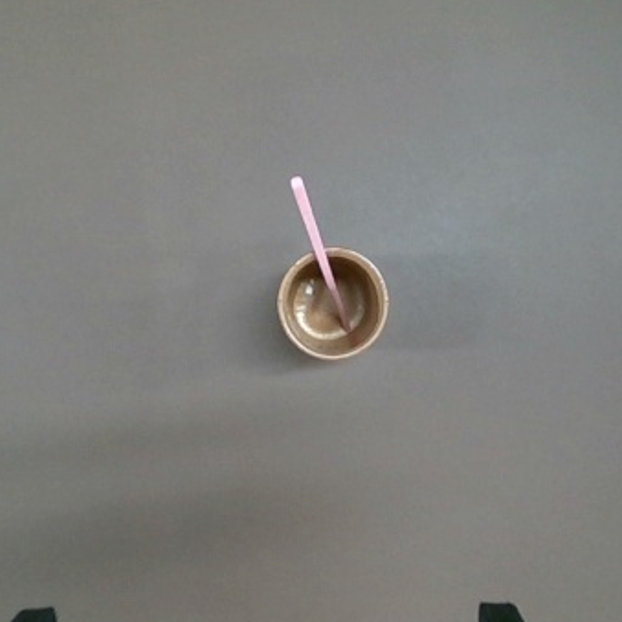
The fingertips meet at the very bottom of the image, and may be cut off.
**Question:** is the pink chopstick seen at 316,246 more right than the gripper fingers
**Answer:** yes

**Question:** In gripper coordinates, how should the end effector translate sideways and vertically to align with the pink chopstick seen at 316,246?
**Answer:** Shift 0.014 m to the right and 0.099 m up.

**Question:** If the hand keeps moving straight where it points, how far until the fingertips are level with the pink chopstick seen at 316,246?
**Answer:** Something like 0.361 m.

